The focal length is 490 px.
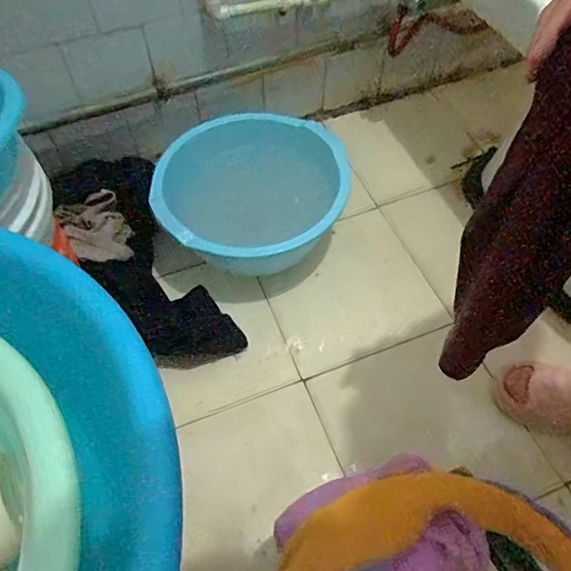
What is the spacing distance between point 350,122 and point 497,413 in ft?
2.507

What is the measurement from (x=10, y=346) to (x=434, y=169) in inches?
39.90

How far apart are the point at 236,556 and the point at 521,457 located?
454mm

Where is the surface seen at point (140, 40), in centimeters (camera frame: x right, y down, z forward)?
(-24.9, -42.1, 84.2)

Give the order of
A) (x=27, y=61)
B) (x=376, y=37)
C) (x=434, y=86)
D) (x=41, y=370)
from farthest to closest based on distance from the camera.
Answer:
(x=434, y=86)
(x=376, y=37)
(x=27, y=61)
(x=41, y=370)

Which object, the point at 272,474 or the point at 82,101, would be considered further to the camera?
the point at 82,101

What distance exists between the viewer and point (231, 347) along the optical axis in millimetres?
877

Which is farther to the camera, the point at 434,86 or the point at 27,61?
the point at 434,86

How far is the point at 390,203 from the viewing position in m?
1.033

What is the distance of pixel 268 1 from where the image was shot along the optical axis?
35.22 inches

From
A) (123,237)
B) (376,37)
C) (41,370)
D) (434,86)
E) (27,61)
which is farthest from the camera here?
(434,86)

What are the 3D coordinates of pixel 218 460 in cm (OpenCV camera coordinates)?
(-10.5, 27.6, 77.4)

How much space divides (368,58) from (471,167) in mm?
329

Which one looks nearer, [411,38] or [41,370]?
[41,370]

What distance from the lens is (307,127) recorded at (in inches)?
39.22

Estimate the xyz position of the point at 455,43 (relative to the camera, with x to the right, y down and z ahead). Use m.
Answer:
(0.388, -0.552, 1.119)

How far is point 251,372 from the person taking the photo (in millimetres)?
852

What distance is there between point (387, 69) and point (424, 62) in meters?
0.085

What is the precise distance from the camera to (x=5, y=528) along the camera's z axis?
320mm

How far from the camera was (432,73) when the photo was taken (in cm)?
116.1

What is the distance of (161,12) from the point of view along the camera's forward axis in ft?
2.709

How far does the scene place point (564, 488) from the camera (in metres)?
0.723

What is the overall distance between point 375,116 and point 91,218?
28.70 inches
